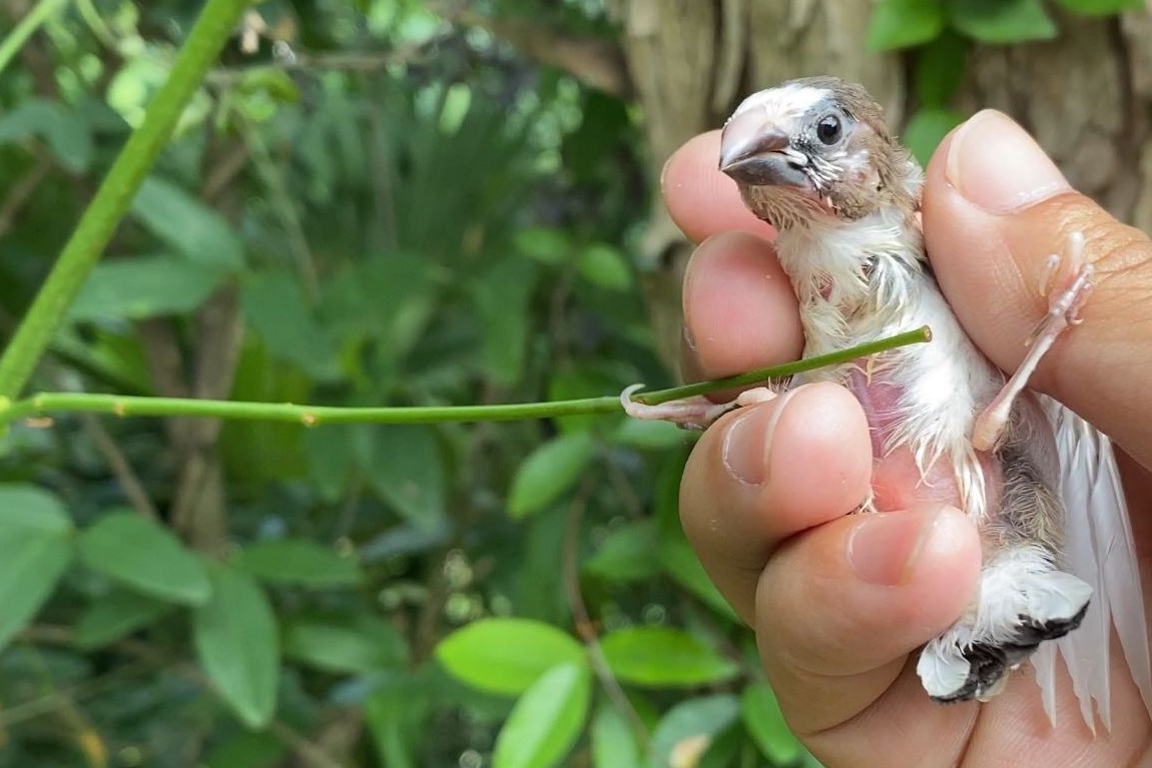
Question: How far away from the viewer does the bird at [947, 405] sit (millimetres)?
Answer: 170

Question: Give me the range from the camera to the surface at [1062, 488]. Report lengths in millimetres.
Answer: 180

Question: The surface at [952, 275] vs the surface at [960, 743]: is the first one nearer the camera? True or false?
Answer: True.

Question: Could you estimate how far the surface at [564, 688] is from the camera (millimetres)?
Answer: 222

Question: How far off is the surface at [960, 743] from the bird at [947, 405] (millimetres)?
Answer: 56

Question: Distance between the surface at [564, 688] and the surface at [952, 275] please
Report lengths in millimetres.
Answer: 93

